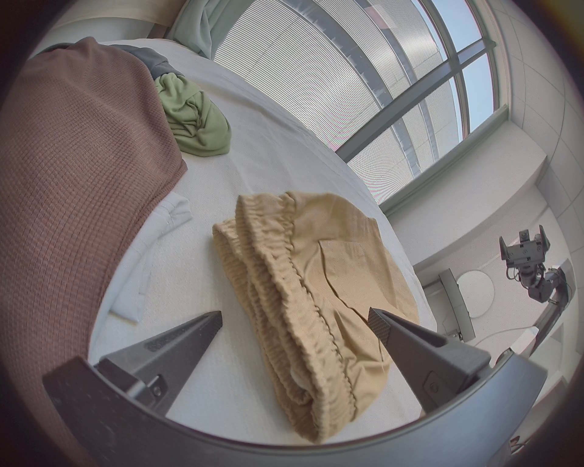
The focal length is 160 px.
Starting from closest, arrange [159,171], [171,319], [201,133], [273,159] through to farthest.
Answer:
[171,319]
[159,171]
[201,133]
[273,159]

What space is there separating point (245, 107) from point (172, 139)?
302mm

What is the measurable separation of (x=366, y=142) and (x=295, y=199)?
1515 mm

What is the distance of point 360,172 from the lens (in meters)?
1.498

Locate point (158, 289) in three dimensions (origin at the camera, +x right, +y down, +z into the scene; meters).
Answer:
(-0.072, 0.031, 0.067)

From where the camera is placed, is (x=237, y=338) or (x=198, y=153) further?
(x=198, y=153)

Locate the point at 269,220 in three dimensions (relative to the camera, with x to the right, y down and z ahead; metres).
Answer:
(-0.012, -0.007, 0.084)

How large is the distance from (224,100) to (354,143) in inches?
52.60

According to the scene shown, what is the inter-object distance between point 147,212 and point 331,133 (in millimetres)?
1466

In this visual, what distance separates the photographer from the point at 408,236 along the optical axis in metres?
1.711

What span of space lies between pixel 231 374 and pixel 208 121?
0.702 ft

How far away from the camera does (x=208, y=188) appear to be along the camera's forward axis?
0.423ft

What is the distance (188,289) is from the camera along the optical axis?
0.259 feet

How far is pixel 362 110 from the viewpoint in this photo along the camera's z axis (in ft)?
3.420

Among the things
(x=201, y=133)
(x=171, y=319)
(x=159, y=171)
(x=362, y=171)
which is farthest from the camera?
(x=362, y=171)

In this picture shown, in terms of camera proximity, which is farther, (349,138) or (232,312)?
(349,138)

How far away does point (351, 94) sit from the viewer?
3.011 feet

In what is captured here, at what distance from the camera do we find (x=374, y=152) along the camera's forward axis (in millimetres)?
1321

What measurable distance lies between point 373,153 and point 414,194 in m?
0.895

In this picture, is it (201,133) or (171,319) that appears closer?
(171,319)

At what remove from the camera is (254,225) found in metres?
0.076

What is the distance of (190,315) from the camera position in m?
0.072

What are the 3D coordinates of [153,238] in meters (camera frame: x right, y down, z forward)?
(-0.080, 0.003, 0.073)
